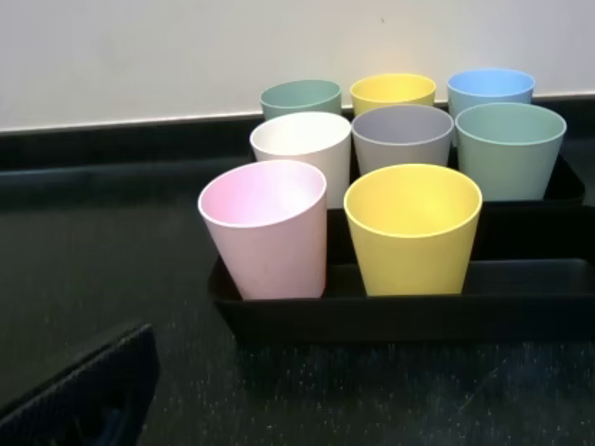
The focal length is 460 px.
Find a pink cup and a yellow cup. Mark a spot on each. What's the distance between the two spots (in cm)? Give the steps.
Pink cup: pixel (263, 205), depth ≈ 29.5 cm
Yellow cup: pixel (414, 201), depth ≈ 28.8 cm
Difference across the image ≈ 9.5 cm
Depth difference = 29.5 - 28.8 = 0.7 cm
Straight-line distance = √(difference across the image² + depth difference²) = √(9.5² + 0.7²) = 9.5 cm
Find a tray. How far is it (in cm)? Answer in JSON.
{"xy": [564, 272], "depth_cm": 31.5}
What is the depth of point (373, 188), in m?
0.279
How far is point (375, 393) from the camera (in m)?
0.256
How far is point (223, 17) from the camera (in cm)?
43.3
